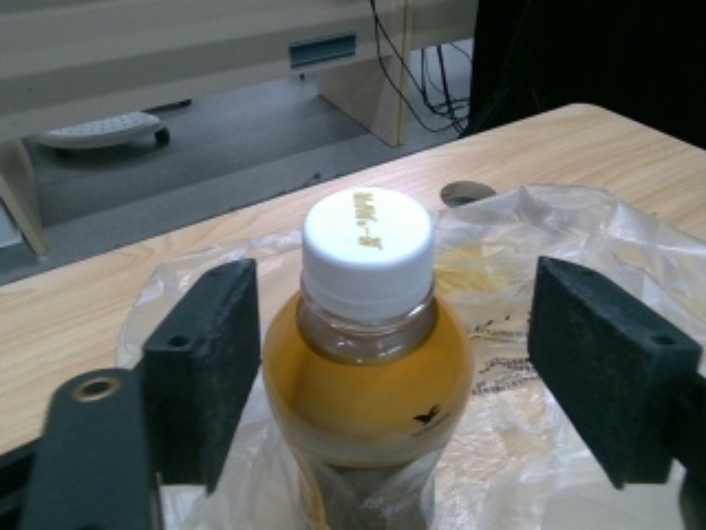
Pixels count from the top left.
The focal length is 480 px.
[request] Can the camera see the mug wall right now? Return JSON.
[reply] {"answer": false}
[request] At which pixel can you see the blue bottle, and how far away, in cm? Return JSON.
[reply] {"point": null, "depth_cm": null}
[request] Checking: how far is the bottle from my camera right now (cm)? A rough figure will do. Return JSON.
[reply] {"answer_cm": 11}
